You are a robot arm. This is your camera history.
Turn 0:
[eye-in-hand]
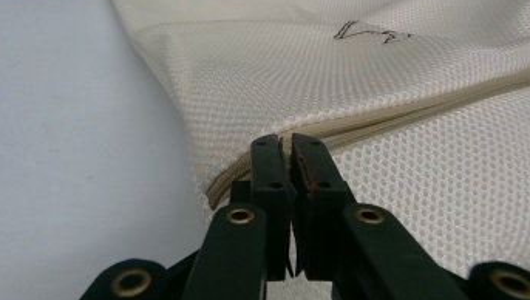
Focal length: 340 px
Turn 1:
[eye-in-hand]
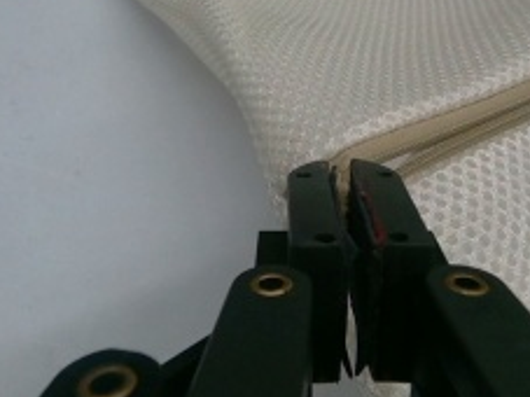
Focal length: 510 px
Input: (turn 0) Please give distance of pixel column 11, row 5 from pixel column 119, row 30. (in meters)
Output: Going straight from pixel column 11, row 5 to pixel column 119, row 30 covers 0.099 meters.
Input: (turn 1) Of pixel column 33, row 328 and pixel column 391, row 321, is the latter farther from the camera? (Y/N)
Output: N
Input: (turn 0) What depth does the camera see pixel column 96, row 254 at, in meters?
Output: Seen from the camera, pixel column 96, row 254 lies at a depth of 0.179 meters.
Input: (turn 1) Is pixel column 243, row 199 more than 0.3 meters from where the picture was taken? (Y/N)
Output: N
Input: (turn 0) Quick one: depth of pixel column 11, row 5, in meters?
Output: The camera's distance to pixel column 11, row 5 comes out to 0.285 meters.
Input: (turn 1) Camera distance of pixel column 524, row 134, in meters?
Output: The camera's distance to pixel column 524, row 134 comes out to 0.168 meters.
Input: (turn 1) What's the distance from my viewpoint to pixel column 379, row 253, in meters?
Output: The distance between the lens and pixel column 379, row 253 is 0.079 meters.
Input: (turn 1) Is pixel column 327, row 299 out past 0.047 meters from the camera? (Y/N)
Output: Y
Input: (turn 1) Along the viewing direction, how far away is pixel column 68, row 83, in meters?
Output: Relative to the camera, pixel column 68, row 83 sits at a depth of 0.258 meters.
